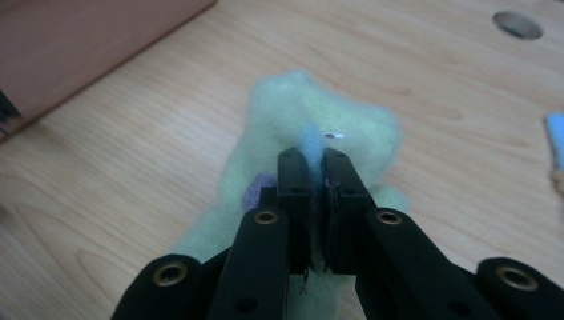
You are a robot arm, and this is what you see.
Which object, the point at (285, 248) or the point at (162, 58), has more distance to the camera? the point at (162, 58)
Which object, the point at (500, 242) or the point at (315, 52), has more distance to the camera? the point at (315, 52)
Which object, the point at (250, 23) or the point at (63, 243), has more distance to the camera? the point at (250, 23)
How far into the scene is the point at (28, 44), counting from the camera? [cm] 16.4 cm
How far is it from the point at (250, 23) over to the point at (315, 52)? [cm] 6.9 cm
